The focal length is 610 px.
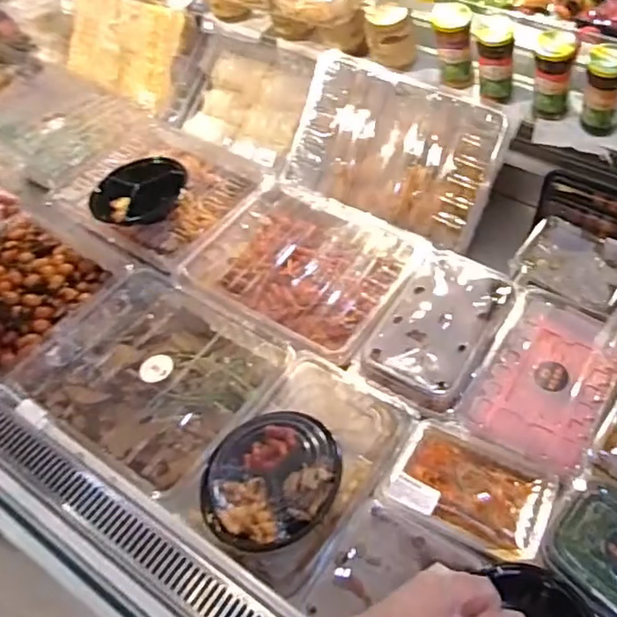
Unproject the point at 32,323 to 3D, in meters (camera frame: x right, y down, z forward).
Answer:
(-0.443, 0.019, 1.121)

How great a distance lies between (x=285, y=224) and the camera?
1123 mm

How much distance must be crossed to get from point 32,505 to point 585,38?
110.0cm

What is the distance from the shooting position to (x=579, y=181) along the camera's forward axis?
38.12 inches

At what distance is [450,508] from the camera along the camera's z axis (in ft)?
2.534

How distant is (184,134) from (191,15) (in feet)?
0.919

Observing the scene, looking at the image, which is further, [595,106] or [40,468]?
[595,106]

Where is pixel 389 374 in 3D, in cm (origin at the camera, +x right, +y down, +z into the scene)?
(12.1, 9.4, 88.0)

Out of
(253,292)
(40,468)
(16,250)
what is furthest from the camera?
(16,250)

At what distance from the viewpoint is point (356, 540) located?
2.419ft

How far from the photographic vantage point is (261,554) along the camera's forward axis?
78.8 centimetres

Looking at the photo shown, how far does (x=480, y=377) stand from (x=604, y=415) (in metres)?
0.175

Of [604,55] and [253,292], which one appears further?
[253,292]

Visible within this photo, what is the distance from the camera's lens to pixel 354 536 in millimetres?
741

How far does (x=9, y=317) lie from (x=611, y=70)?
103.8cm

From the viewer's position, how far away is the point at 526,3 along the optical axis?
4.238ft

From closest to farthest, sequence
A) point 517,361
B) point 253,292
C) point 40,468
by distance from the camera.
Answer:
1. point 40,468
2. point 517,361
3. point 253,292

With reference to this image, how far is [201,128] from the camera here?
1303 millimetres

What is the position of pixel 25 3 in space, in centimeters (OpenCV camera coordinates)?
(-66.7, -74.1, 156.2)

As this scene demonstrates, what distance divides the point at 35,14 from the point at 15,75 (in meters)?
0.171

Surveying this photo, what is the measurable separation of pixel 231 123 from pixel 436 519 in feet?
2.917

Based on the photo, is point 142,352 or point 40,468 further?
point 142,352

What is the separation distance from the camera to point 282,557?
783 mm
